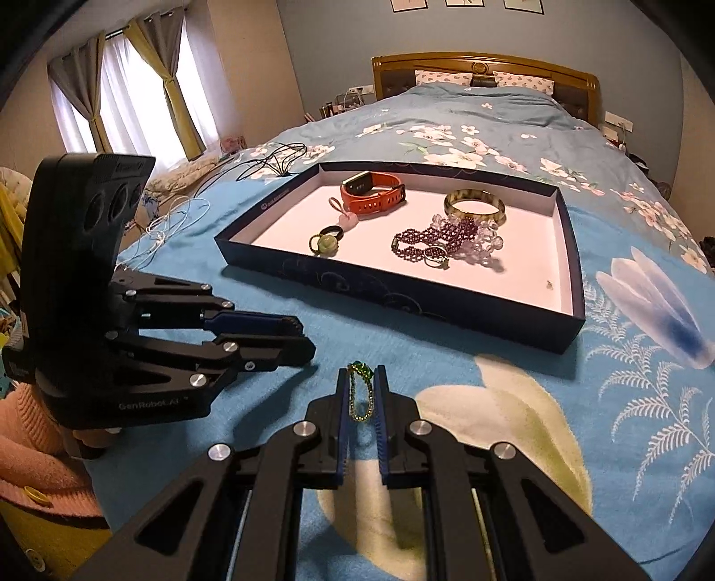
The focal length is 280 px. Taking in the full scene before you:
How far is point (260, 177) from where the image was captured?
75.1cm

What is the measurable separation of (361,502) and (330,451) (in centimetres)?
5.4

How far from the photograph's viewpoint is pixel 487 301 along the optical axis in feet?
0.437

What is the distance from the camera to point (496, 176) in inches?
9.30

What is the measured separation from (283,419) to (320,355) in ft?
0.147

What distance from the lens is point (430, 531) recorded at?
0.047 meters

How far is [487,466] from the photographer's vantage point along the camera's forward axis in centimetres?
6.3

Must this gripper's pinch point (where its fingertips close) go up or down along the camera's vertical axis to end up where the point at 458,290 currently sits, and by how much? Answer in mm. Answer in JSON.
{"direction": "up", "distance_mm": 47}

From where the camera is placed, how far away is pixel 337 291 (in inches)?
7.67

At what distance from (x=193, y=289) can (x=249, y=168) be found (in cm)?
87.2

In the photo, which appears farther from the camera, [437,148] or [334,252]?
[437,148]

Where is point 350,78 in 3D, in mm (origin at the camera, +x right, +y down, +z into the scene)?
(-82, -2157, 1882)

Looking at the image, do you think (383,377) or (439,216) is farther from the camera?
(439,216)

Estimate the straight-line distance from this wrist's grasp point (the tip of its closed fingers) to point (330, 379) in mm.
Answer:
28

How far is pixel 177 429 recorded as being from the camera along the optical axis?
139 millimetres

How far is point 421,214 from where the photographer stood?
0.250 m

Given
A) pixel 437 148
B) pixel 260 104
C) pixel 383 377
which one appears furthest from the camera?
pixel 260 104

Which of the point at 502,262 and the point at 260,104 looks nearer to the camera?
the point at 502,262

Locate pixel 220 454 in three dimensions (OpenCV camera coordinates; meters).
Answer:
(-0.039, 0.041, 0.062)

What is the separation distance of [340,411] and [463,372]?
0.257 ft

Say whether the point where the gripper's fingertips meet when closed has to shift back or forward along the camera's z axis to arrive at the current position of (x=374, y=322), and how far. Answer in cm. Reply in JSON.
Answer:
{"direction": "forward", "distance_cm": 4.4}

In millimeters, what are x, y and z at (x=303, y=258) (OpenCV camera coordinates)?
(-39, -35, 185)

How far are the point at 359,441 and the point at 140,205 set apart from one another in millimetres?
2262

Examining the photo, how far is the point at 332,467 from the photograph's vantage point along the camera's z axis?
0.068 m

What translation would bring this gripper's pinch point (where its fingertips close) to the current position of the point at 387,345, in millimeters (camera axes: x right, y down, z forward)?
(15, -15, 30)

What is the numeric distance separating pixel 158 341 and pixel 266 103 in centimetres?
288.1

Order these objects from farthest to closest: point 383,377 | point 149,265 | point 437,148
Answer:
point 437,148 → point 149,265 → point 383,377
